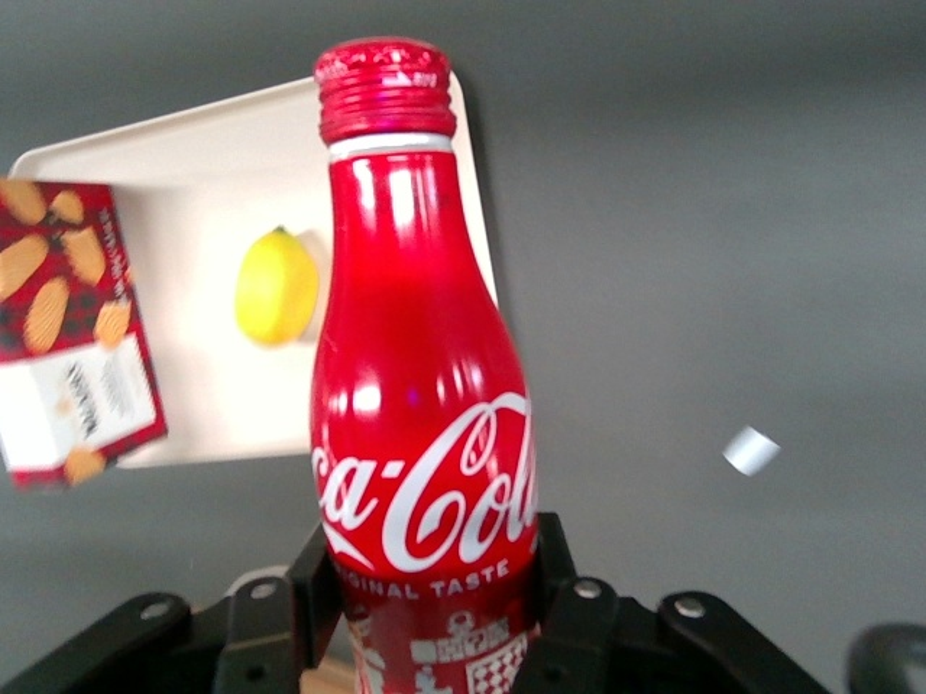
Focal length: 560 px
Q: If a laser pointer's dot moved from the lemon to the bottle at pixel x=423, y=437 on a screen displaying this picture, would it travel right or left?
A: Right
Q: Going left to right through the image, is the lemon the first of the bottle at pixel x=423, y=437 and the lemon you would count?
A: Yes
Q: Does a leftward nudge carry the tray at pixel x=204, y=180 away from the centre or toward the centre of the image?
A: Away from the centre
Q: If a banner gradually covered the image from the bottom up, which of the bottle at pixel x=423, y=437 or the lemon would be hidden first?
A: The bottle
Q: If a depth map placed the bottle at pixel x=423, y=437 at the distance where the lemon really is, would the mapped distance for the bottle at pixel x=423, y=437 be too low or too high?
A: Too high
